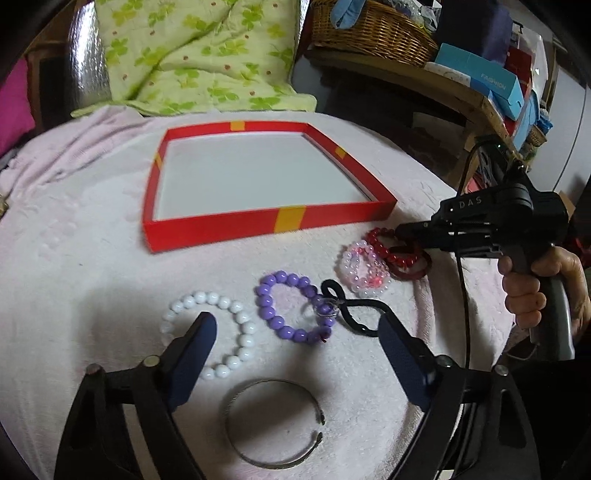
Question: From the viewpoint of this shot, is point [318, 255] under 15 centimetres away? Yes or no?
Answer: No.

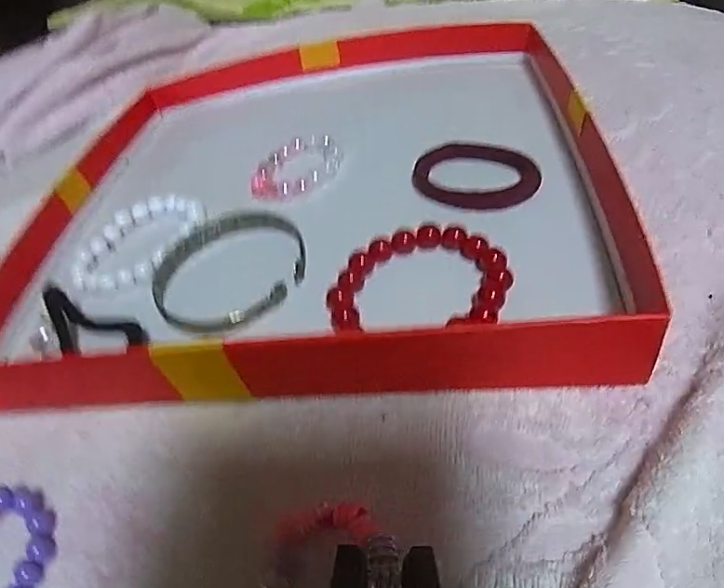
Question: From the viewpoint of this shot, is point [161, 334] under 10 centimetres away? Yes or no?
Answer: No.

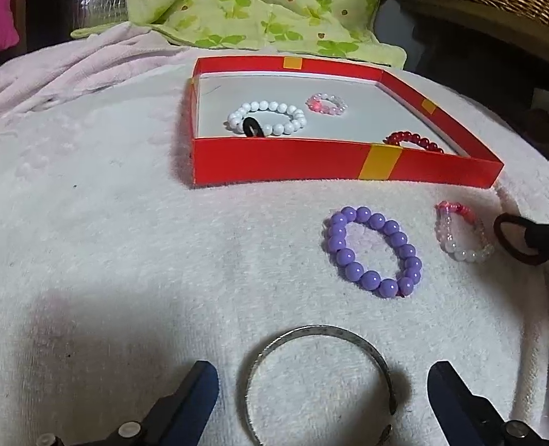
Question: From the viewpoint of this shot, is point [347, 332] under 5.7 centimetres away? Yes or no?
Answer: No.

